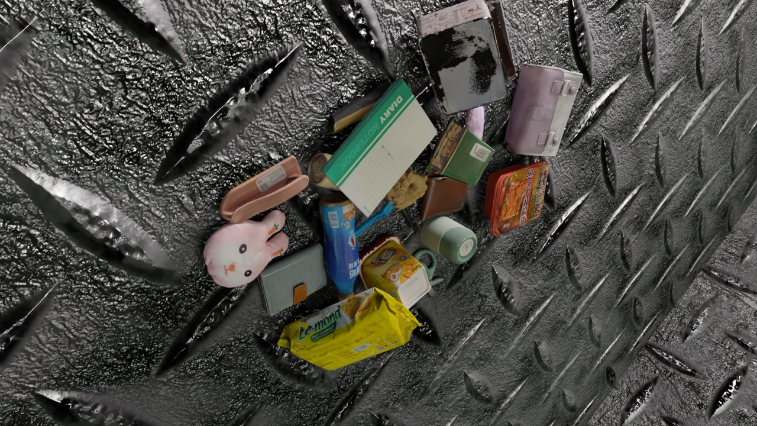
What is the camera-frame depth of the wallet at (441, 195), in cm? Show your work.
Edges: (422, 198), (465, 198)
Physical span parallel to the image plane ~ 9.4 cm
Span in the image = 465 - 422 = 43 px
Focal length ~ 540 px
Distance from the camera = focal length * physical span / span in the image = 540 * 9.4 / 43 = 118.0 cm
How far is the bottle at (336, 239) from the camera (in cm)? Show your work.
Edges: (335, 192), (347, 297)
Physical span parallel to the image plane ~ 19.7 cm
Span in the image = sqrt((347 - 335)**2 + (297 - 192)**2) = 106 px
Distance from the camera = focal length * physical span / span in the image = 540 * 19.7 / 106 = 100.4 cm
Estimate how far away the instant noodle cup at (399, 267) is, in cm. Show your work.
Edges: (368, 248), (417, 301)
Physical span parallel to the image plane ~ 14.9 cm
Span in the image = sqrt((417 - 368)**2 + (301 - 248)**2) = 72 px
Distance from the camera = focal length * physical span / span in the image = 540 * 14.9 / 72 = 111.8 cm
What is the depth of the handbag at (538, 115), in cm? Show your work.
Edges: (552, 67), (531, 156)
Physical span parallel to the image plane ~ 20.7 cm
Span in the image = sqrt((552 - 531)**2 + (156 - 67)**2) = 91 px
Distance from the camera = focal length * physical span / span in the image = 540 * 20.7 / 91 = 122.8 cm
